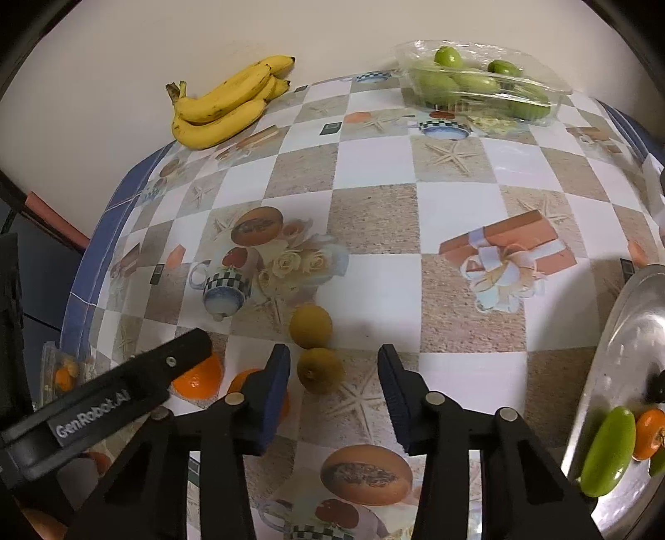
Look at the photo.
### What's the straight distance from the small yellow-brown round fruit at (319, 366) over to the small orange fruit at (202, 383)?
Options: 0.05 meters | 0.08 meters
0.08 meters

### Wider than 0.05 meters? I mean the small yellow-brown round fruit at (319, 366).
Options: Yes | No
No

